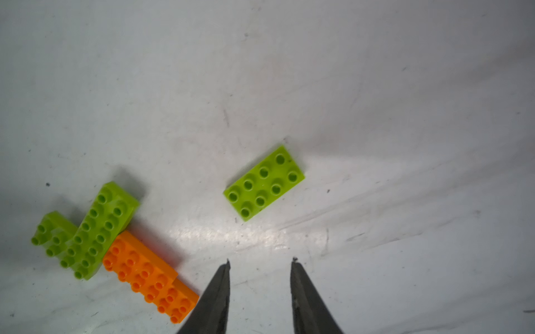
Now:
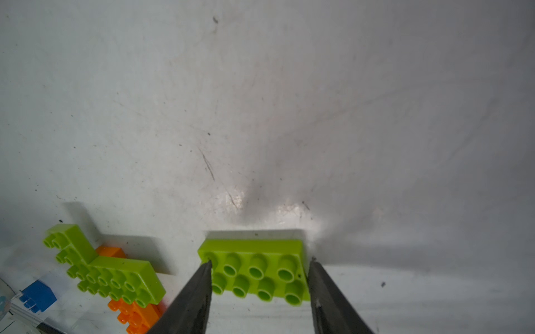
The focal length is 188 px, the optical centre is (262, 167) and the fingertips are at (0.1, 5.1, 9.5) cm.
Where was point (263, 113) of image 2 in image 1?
[266, 84]
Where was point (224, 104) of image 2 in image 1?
[244, 77]
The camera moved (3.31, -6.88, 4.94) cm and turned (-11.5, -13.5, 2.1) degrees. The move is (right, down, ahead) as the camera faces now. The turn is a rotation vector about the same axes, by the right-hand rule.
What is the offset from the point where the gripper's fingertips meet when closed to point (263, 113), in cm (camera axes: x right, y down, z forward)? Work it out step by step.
In image 1: (266, 84)
Lens distortion: small, but non-square pixels can throw off triangulation
Depth by eye ≈ 8.0 cm
Right of the camera ≈ 0.0 cm
Down from the camera ≈ -2.1 cm
Offset = (right, down, depth) - fingertips = (0.0, -2.1, 8.0) - (0.1, 5.1, 9.5) = (-0.1, -7.2, -1.5) cm
Between the fingers? no
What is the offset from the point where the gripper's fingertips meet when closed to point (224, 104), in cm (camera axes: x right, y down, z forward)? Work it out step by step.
In image 1: (244, 77)
Lens distortion: small, but non-square pixels can throw off triangulation
Depth by eye ≈ 8.4 cm
Right of the camera ≈ -1.7 cm
Down from the camera ≈ -2.6 cm
Offset = (right, down, depth) - fingertips = (-1.7, -2.6, 8.4) - (0.1, 5.1, 9.5) = (-1.8, -7.7, -1.1) cm
Between the fingers? no
